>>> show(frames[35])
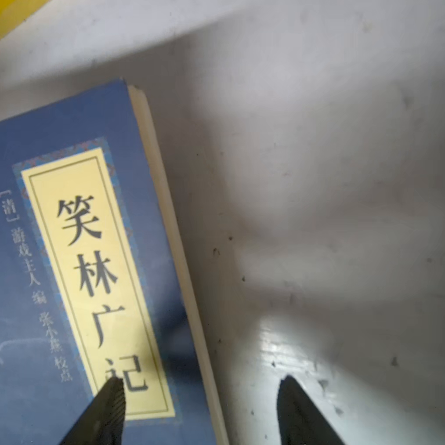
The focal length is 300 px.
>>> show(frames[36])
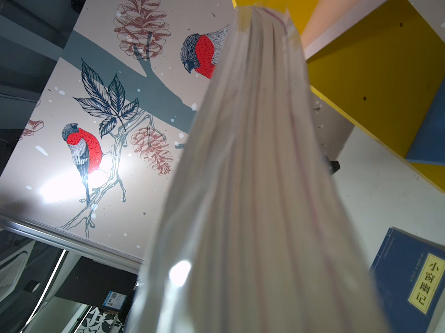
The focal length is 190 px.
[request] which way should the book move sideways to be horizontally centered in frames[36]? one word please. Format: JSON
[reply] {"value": "left"}
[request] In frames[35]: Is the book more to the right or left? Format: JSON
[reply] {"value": "left"}
